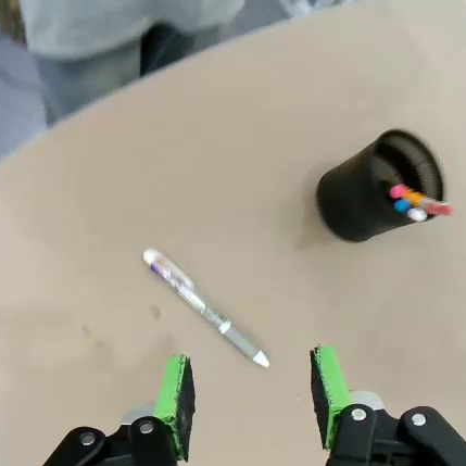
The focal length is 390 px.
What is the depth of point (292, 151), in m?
0.38
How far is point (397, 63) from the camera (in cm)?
44.7
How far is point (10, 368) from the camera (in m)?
0.28
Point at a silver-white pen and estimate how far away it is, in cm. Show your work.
Position in the image: (204, 307)
Edges: (144, 250), (269, 365)
Size in the image = √((269 - 144)² + (365 - 250)²) = 170 px
True size ≈ 14.4 cm
Distance from the camera = focal length × true size / size in the image = 390 × 14.4 / 170 = 33.0 cm
